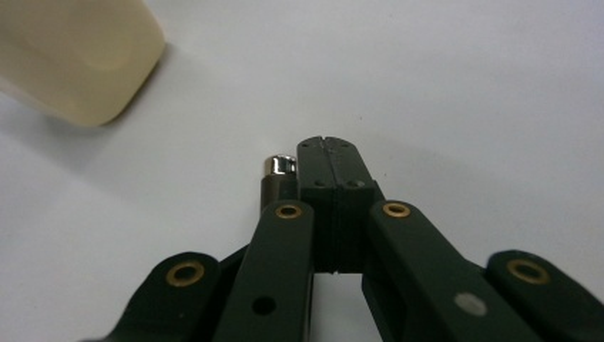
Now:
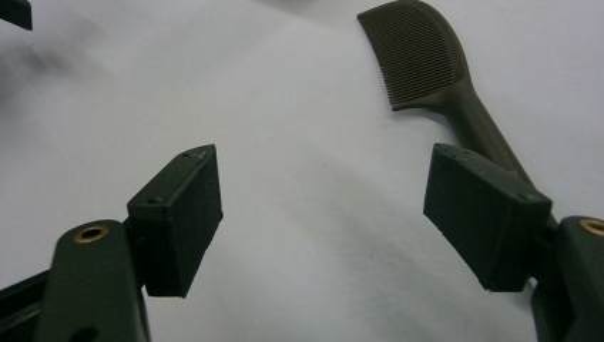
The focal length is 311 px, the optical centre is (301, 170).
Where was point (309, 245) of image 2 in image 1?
out of view
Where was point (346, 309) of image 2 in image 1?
out of view
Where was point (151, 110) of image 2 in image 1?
out of view
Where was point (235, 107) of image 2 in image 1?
out of view
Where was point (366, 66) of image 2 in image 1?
hidden
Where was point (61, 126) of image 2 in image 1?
out of view
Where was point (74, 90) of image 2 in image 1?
out of view
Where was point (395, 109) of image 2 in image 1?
out of view
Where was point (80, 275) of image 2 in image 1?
on the gripper
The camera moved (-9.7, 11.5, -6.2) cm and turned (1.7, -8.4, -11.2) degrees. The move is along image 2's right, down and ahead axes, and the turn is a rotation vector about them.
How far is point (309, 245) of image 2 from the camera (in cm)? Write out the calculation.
Match in image 1: out of view, so can't triangulate
Depth ~ 15.8 cm
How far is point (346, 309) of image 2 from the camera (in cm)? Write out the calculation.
Match in image 1: out of view, so can't triangulate
Depth ~ 13.9 cm
